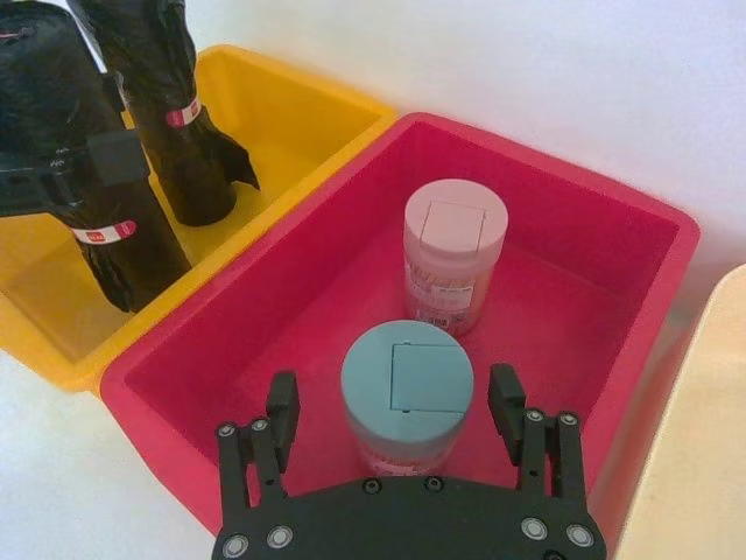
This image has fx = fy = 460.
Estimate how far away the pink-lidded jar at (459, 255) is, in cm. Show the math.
Real size: about 4.7 cm
Endpoints: (403, 237), (494, 267)
Size in pixels = sqrt((494 - 403)^2 + (267 - 237)^2) = 96 px
Depth = focal length * real size / size in pixels = 460 * 4.7 / 96 = 22.5 cm
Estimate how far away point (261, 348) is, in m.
0.265
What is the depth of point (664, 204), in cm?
24.3
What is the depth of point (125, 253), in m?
0.246
